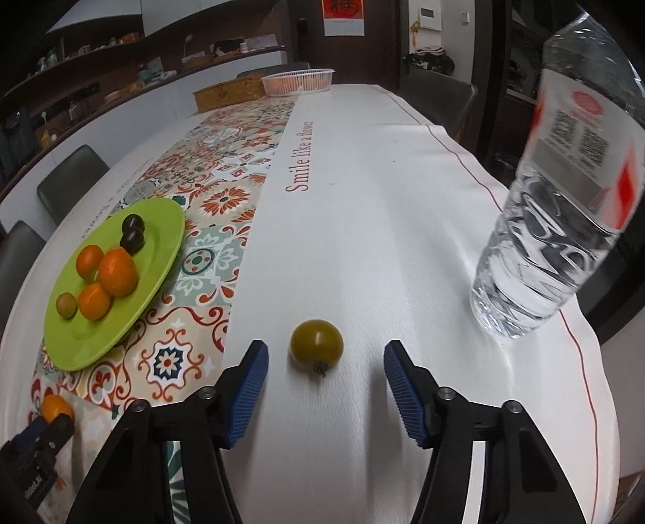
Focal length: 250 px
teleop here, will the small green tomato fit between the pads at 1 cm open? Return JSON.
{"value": false}
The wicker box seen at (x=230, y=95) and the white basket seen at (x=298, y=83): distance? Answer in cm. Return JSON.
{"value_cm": 25.5}
